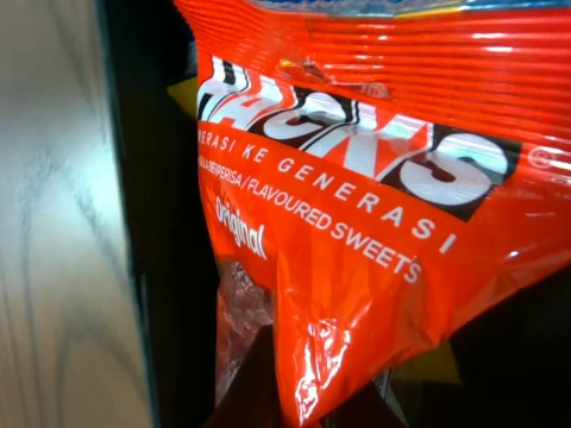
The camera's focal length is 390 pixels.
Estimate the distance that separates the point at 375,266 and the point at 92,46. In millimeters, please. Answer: About 210 mm.
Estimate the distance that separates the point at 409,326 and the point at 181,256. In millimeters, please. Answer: About 103 mm.
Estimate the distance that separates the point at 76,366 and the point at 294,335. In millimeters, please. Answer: About 220 mm.
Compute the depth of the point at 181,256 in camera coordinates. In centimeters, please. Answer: About 15.3 cm.
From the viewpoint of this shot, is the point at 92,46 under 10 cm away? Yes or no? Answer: No.
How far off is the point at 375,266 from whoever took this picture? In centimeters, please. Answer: About 7.7 cm.
